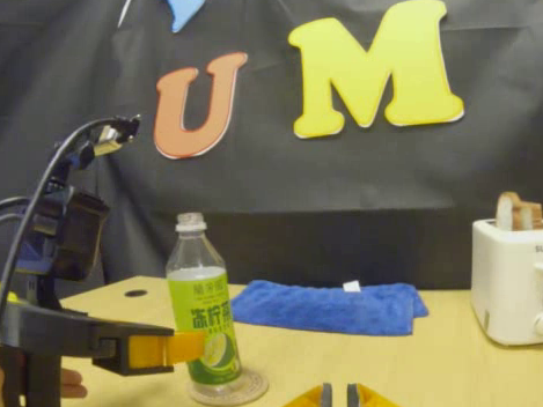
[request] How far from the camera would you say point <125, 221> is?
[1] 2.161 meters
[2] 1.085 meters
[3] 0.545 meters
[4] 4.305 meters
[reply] 2
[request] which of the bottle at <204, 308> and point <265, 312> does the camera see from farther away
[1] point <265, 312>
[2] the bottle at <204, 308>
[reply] 1
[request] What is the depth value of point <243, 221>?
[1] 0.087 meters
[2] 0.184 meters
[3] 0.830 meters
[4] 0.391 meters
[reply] 3
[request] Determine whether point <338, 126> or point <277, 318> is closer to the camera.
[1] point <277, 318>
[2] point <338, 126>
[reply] 1
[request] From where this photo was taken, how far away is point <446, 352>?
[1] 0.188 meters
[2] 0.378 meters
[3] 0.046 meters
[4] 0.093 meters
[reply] 2
